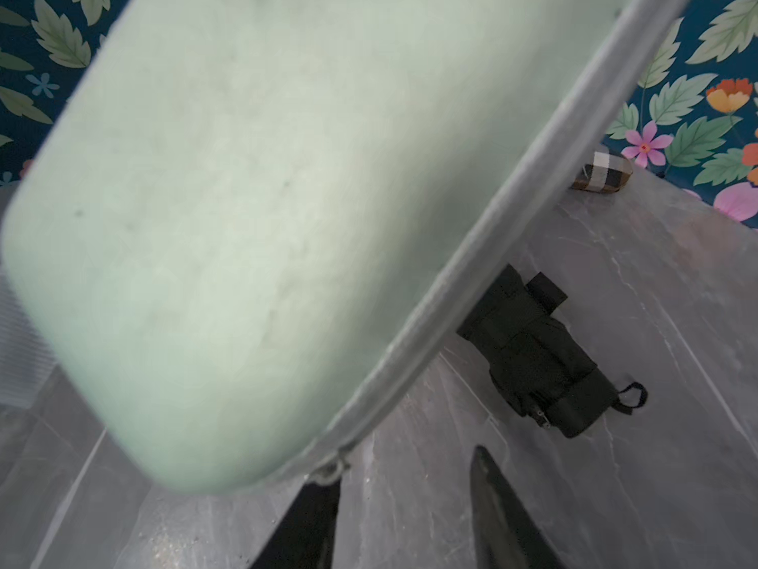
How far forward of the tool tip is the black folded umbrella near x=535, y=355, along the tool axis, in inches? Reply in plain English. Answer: About 5.4 inches, forward only.
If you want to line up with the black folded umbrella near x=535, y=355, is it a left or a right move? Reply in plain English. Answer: That's right.
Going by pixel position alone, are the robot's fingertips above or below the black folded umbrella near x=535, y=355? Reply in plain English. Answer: In the photo, the robot's fingertips are below the black folded umbrella near x=535, y=355.
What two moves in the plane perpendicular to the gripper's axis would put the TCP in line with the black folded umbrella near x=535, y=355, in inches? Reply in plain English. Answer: You'd move 4.0 inches right and 3.0 inches down.
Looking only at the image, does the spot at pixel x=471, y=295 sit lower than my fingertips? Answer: No.
